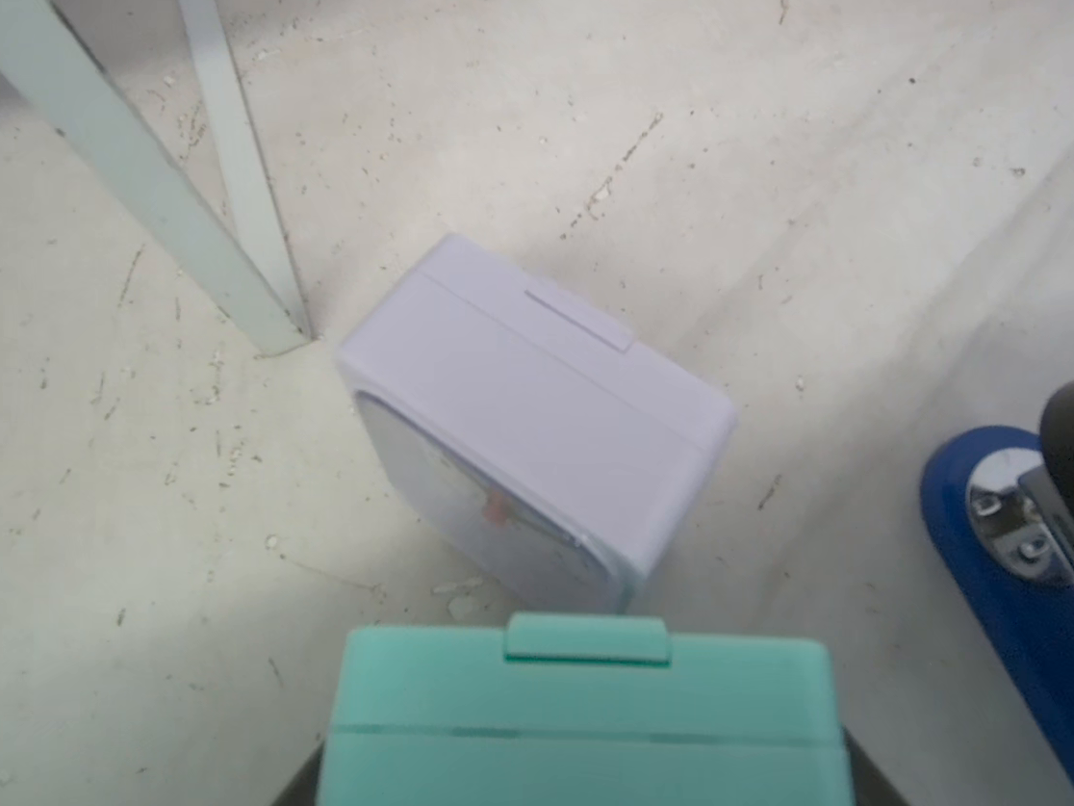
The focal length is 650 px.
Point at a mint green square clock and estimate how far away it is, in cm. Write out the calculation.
Pixel: (584, 784)
Endpoints: (318, 787), (852, 801)
Size in the image = sqrt((852 - 318)^2 + (801 - 787)^2) = 534 px
Physical size ≈ 5.6 cm
Distance from the camera = focal length * physical size / size in the image = 650 * 5.6 / 534 = 6.8 cm
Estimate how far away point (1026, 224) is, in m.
0.186
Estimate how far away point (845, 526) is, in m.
0.152
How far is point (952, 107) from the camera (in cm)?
20.4
